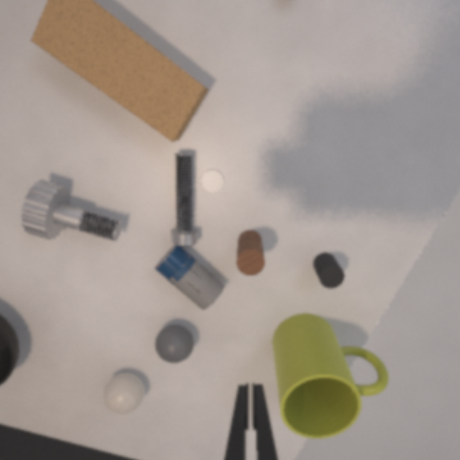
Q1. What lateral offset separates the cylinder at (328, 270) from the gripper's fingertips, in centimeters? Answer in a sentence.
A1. With respect to the gripper tips, the lateral displacement of the cylinder at (328, 270) is 7 centimeters to the right.

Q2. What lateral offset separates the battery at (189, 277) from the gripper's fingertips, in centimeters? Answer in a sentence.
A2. With respect to the gripper tips, the lateral displacement of the battery at (189, 277) is 6 centimeters to the left.

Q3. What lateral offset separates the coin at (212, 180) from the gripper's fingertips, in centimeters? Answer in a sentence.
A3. With respect to the gripper tips, the lateral displacement of the coin at (212, 180) is 3 centimeters to the left.

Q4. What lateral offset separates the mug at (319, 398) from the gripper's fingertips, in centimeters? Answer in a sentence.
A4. With respect to the gripper tips, the lateral displacement of the mug at (319, 398) is 7 centimeters to the right.

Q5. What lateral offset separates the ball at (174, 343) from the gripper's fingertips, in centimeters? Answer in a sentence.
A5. With respect to the gripper tips, the lateral displacement of the ball at (174, 343) is 7 centimeters to the left.

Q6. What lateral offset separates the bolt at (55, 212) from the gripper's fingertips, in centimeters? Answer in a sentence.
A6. With respect to the gripper tips, the lateral displacement of the bolt at (55, 212) is 16 centimeters to the left.

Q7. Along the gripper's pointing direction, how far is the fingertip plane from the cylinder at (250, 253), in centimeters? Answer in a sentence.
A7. The axial distance from the jaws to the cylinder at (250, 253) is 19 centimeters.

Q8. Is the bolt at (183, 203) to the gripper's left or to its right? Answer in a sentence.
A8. In this image, the bolt at (183, 203) sits on the gripper's left.

